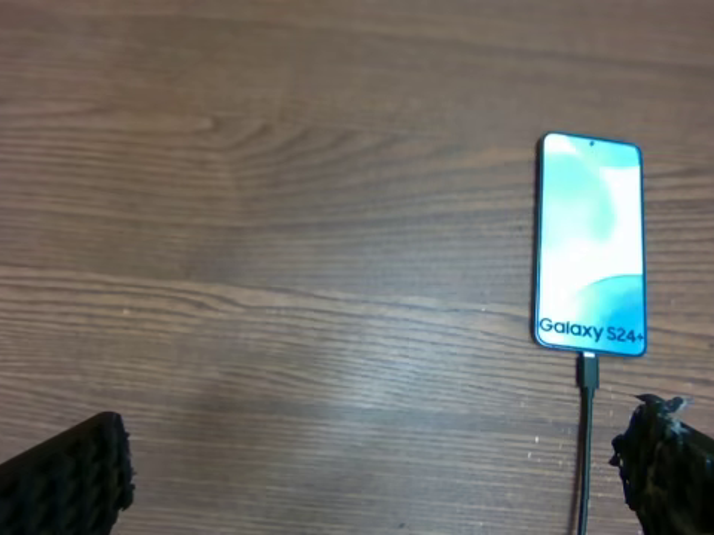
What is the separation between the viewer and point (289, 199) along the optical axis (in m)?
0.337

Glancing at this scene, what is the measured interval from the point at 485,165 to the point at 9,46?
1.187 ft

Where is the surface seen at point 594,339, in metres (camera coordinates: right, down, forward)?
(0.156, 0.047, 0.314)

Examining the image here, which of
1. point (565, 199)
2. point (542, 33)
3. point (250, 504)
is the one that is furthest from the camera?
point (542, 33)

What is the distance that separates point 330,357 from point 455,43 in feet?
0.861

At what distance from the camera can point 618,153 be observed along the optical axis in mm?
351

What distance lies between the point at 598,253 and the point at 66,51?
1.353ft

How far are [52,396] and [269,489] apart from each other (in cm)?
14.4

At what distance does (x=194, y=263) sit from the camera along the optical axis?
0.321m

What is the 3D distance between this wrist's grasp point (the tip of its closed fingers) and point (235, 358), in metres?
0.226

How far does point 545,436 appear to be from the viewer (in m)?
0.304

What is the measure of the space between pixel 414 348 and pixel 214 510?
0.154 metres

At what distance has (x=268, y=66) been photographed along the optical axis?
36.5 cm

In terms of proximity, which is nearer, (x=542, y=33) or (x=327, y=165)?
(x=327, y=165)

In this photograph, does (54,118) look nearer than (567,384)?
No

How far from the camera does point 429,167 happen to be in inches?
13.77

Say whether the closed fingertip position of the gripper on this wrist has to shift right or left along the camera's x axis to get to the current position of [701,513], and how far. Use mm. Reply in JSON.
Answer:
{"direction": "right", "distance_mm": 54}

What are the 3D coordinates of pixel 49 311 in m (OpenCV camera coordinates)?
(-0.195, 0.028, 0.307)

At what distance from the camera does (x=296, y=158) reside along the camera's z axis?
13.60 inches

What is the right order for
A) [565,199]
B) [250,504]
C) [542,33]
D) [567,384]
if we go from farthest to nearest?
1. [542,33]
2. [565,199]
3. [567,384]
4. [250,504]

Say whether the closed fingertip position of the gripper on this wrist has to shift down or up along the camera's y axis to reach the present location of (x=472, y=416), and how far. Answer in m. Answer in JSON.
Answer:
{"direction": "down", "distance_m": 0.061}

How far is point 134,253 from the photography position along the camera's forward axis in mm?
320

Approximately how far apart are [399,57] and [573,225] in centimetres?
18.2

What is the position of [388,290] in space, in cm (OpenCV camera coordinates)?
(2.1, 1.5, 32.3)

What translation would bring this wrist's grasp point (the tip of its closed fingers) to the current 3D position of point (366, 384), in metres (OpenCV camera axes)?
(0.006, 0.040, 0.212)

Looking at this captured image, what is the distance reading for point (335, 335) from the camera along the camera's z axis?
31.4 cm
